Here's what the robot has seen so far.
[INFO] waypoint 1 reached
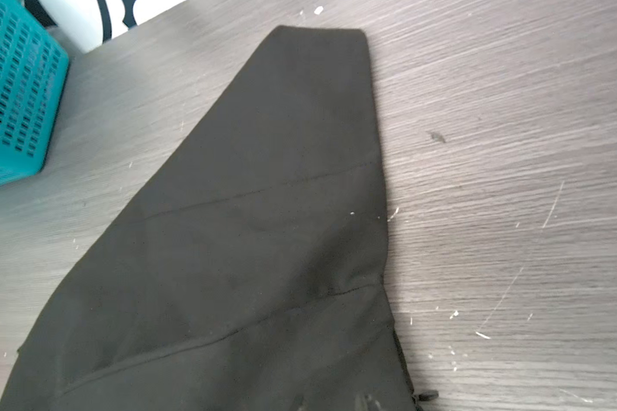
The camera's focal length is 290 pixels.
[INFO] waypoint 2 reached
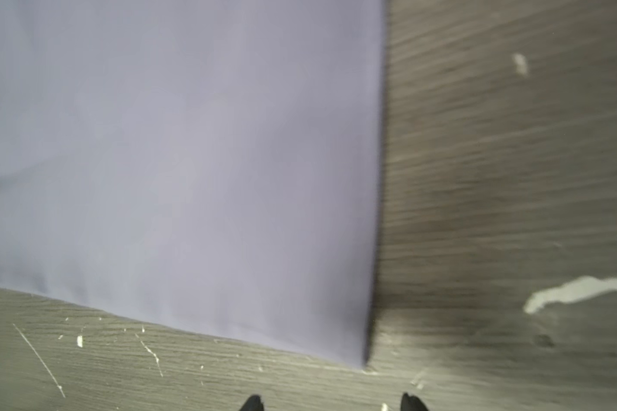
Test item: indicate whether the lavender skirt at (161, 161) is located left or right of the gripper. Left
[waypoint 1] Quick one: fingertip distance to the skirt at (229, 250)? About 17 centimetres
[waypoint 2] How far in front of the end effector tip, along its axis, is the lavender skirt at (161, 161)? About 8 centimetres
